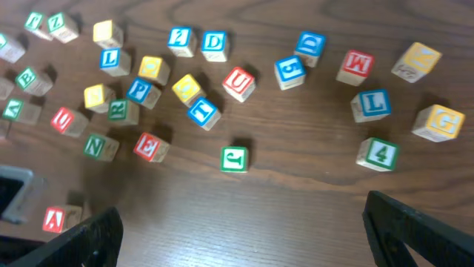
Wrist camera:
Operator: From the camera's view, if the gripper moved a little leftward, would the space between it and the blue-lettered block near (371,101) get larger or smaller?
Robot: larger
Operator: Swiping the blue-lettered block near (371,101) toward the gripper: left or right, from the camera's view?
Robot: left
